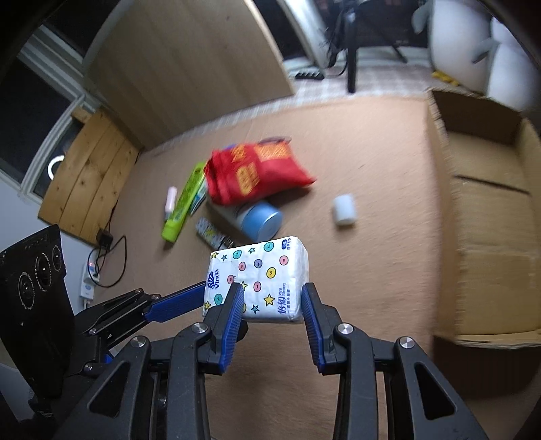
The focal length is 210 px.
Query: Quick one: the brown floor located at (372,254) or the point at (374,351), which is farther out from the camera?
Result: The farther one is the brown floor located at (372,254).
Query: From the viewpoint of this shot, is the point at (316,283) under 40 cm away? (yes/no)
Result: Yes.
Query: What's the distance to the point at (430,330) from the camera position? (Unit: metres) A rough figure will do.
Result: About 0.13 m from the camera.
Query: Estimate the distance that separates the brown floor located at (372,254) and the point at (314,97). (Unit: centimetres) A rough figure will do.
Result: It comes to 30 cm.
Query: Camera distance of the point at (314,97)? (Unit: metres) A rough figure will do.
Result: 0.31 m or so.
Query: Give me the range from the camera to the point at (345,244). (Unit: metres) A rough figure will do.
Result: 0.20 m, roughly.
